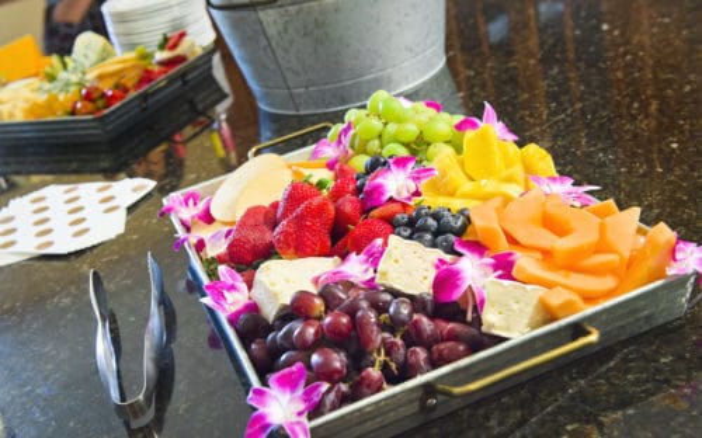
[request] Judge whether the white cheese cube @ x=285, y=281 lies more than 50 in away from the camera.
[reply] no
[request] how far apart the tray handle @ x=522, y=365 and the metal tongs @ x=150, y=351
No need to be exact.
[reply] 12 in
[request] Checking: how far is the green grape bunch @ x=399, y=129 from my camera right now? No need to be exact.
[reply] 45 in
